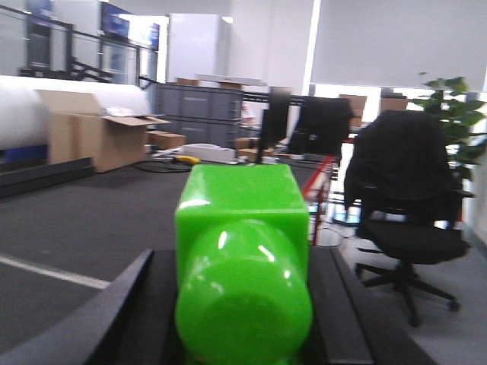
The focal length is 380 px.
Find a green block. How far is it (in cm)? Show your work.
Position in the image: (243, 206)
Edge pixels: (177, 264), (308, 264)
Apparent span = 308 − 177 = 131 px
Actual span ≈ 3.2 cm
Depth = focal length × actual span / apparent span = 380 × 3.2 / 131 = 9.3 cm
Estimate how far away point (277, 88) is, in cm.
203.6
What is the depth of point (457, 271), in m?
2.676
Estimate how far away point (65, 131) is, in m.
1.628
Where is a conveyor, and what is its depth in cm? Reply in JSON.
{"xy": [76, 220], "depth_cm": 106.7}
